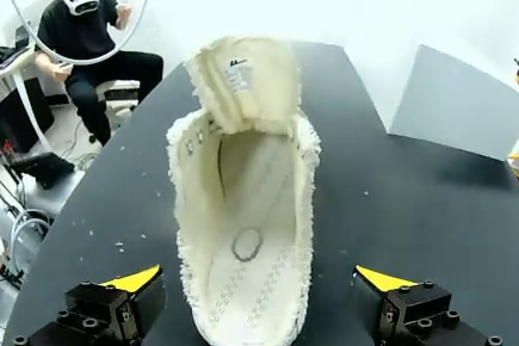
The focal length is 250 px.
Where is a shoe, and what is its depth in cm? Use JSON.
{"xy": [236, 307], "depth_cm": 15.6}
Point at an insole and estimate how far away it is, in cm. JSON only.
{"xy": [254, 282], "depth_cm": 17.3}
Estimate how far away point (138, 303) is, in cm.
7.9
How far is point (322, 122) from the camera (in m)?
0.330
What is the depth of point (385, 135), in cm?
32.0
